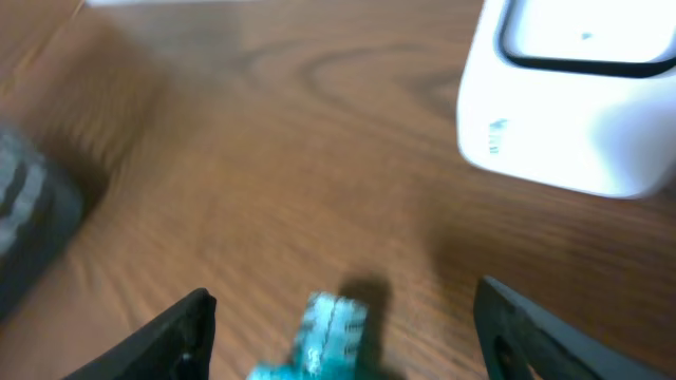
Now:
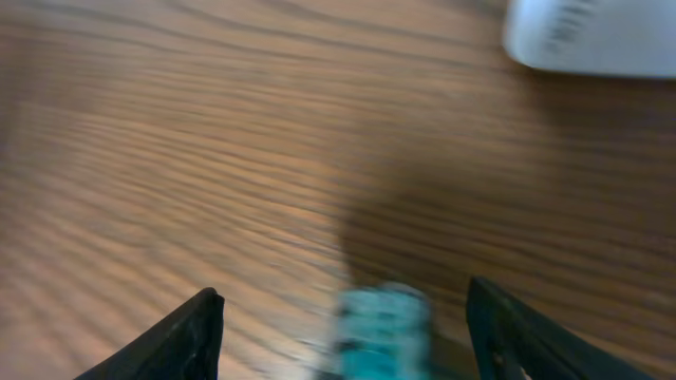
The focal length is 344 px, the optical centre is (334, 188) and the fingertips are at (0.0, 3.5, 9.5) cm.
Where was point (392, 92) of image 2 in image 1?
[386, 168]
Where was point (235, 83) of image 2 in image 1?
[285, 143]
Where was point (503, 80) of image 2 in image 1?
[462, 172]
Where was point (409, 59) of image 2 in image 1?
[402, 148]
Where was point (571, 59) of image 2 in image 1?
[499, 164]
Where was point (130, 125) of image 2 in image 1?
[211, 162]
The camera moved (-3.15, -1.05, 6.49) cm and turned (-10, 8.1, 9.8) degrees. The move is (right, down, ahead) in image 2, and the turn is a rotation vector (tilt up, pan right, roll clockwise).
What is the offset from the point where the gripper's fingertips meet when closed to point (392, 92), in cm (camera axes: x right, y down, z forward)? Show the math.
Same point in image 1: (386, 168)
Lens distortion: small
With the camera's turn undone = (386, 168) rotated by (10, -8.1, -9.8) degrees = (328, 103)
Shift in x = 328 - 392 = -64 px
Pixels from centre = 328 - 334 = -6 px
Depth = (focal length × move right - pixels from centre × move ahead) / shift = (344 × (-3.15) - (-6) × 6.49) / (-64) = (-1083.6 - (-38.94)) / (-64) = -1044.66 / (-64) = 16.3 cm
Right of the camera = (x - centre x) × depth / focal length = (392 - 334) × 16.3 / 344 = 2.7 cm
Down from the camera = (y - centre y) × depth / focal length = (92 - 188) × 16.3 / 344 = -4.5 cm
From the fingertips = (right, down, depth) - fingertips = (2.7, -4.5, 16.3) - (0.0, 3.5, 9.5) = (2.7, -8.0, 6.8) cm
Would the fingertips close on that exact spot? no
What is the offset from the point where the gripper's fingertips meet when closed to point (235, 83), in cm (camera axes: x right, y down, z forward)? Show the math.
Same point in image 1: (285, 143)
Lens distortion: small
With the camera's turn undone = (285, 143) rotated by (10, -8.1, -9.8) degrees = (218, 92)
Shift in x = 218 - 235 = -17 px
Pixels from centre = 218 - 334 = -116 px
Depth = (focal length × move right - pixels from centre × move ahead) / shift = (344 × (-3.15) - (-116) × 6.49) / (-17) = (-1083.6 - (-752.84)) / (-17) = -330.76 / (-17) = 19.5 cm
Right of the camera = (x - centre x) × depth / focal length = (235 - 334) × 19.5 / 344 = -5.6 cm
Down from the camera = (y - centre y) × depth / focal length = (83 - 188) × 19.5 / 344 = -6.0 cm
From the fingertips = (right, down, depth) - fingertips = (-5.6, -6.0, 19.5) - (0.0, 3.5, 9.5) = (-5.6, -9.5, 10.0) cm
Would the fingertips close on that exact spot? no
